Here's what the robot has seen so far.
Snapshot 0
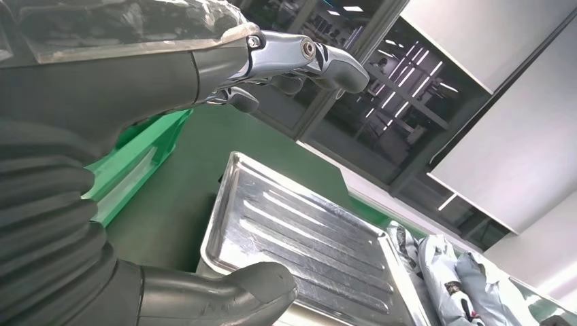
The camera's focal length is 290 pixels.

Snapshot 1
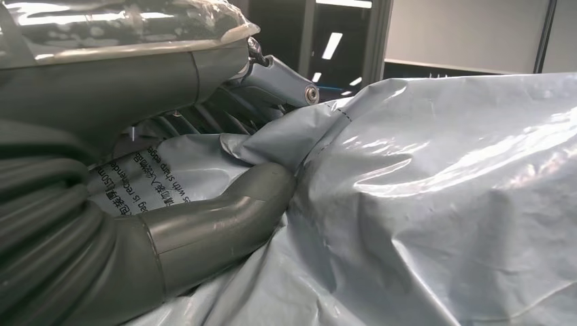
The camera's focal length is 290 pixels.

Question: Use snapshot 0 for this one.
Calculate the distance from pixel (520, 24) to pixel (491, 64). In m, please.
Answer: 0.37

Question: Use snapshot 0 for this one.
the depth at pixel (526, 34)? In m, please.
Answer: 2.56

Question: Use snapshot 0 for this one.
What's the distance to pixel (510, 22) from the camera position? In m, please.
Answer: 2.53

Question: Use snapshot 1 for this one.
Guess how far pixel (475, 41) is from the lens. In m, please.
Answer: 2.41

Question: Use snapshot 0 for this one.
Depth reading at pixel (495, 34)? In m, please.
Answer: 2.57

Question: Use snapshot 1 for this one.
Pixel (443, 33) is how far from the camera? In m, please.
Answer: 2.43

